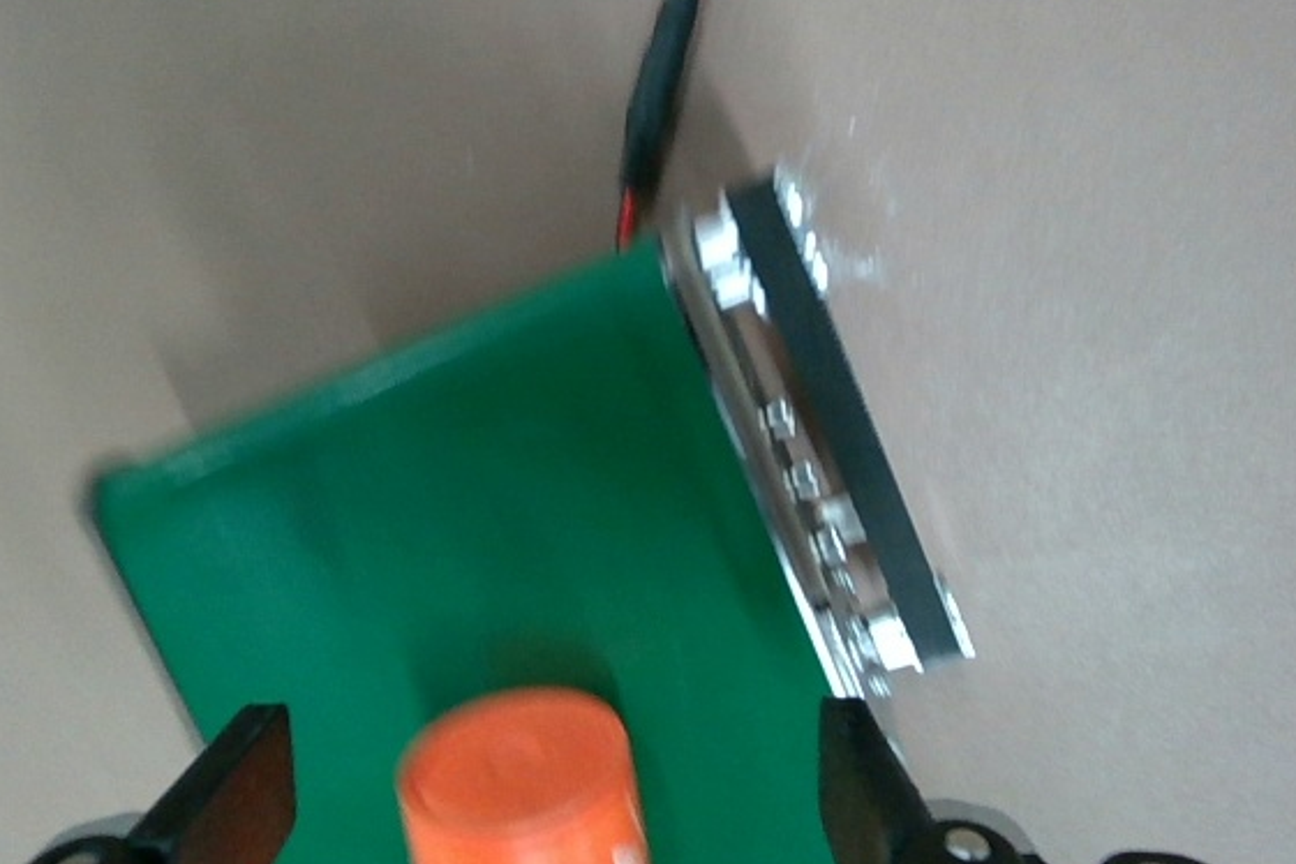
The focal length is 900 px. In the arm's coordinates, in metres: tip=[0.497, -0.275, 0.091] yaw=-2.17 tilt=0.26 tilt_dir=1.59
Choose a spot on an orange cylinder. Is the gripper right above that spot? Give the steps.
Orange cylinder: pixel (523, 802)
Going straight down, the gripper lands at: (599, 635)
Gap right in the image ≈ -0.009 m
Gap up in the image ≈ -0.019 m
Image right, in the arm's axes = (cos(yaw), sin(yaw)) = (cos(-2.17), sin(-2.17)) = (-0.564, -0.826)
Image up, in the arm's axes = (-sin(yaw), cos(yaw)) = (0.826, -0.564)
Move = gap right × image right + gap up × image up = -0.009 × (-0.564, -0.826) + (-0.019) × (0.826, -0.564) = (-0.011, 0.018) m
Goal = tip + move = (0.497, -0.275) + (-0.011, 0.018) = (0.486, -0.257) m
Length of the move = √((-0.011)² + 0.018²) = 0.021 m
Lined up (within 0.02 m)? 0.021 ≥ 0.02, so no
